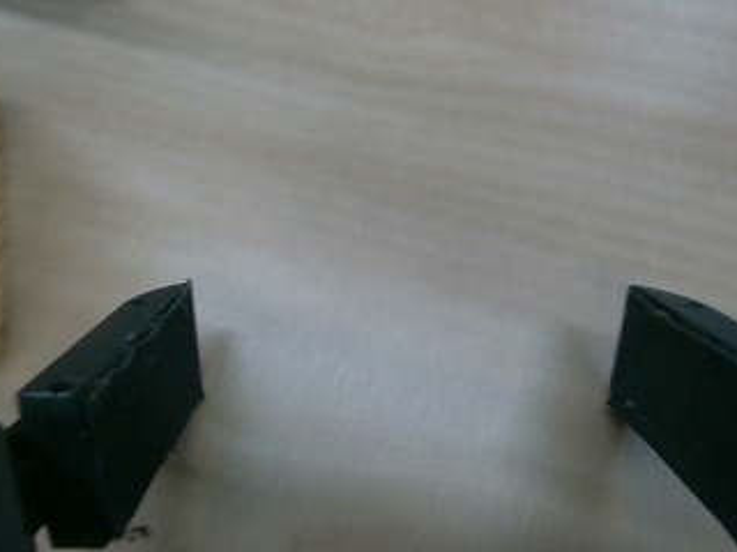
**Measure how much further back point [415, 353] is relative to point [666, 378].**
by 1.2 inches

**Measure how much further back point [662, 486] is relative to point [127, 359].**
by 1.2 inches

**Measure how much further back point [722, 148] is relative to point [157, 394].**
by 2.2 inches

